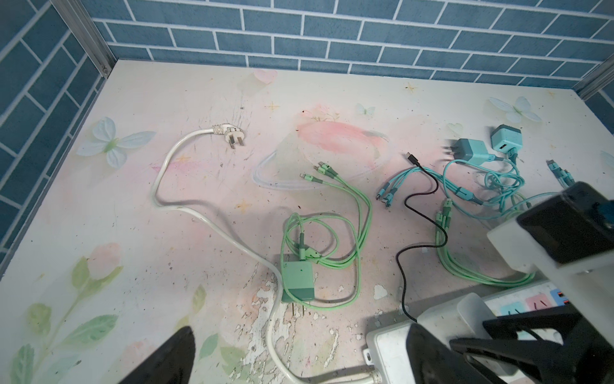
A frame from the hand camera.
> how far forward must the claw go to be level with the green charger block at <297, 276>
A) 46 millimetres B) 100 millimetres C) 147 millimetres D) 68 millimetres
C)
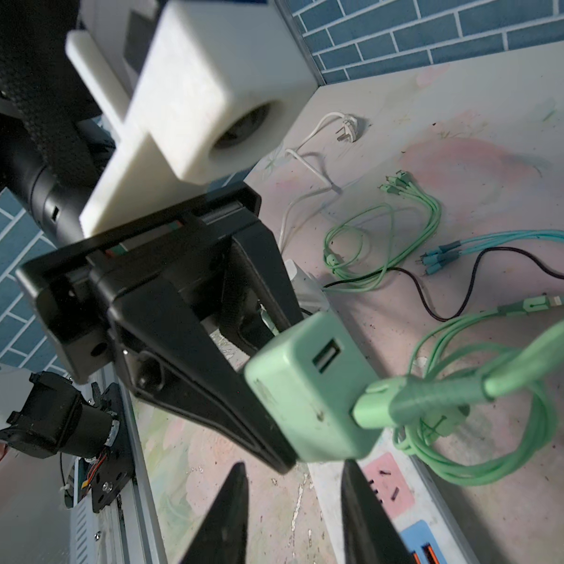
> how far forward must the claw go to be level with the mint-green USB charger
10 millimetres
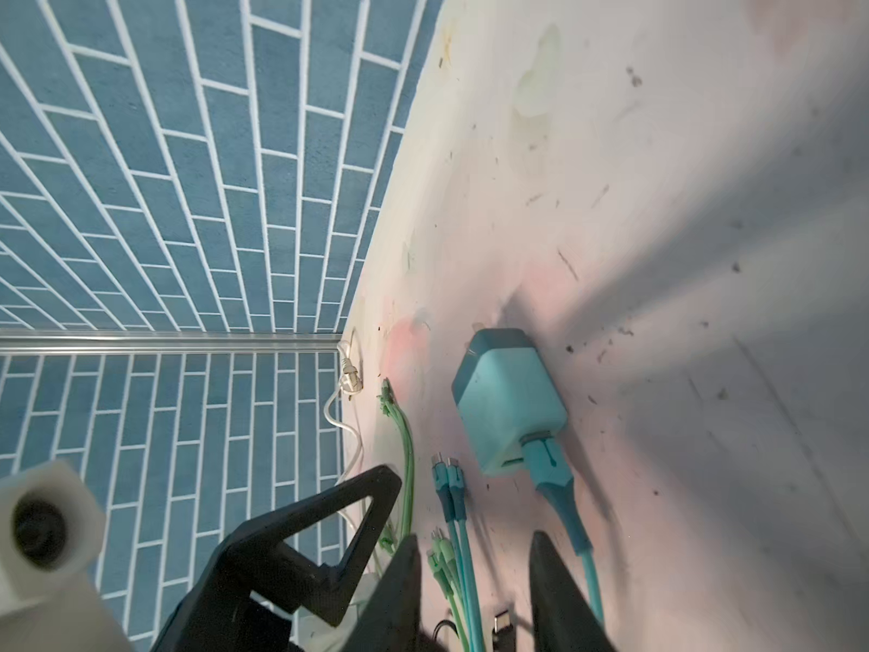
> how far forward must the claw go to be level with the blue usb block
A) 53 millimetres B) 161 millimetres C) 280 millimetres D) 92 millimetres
A)
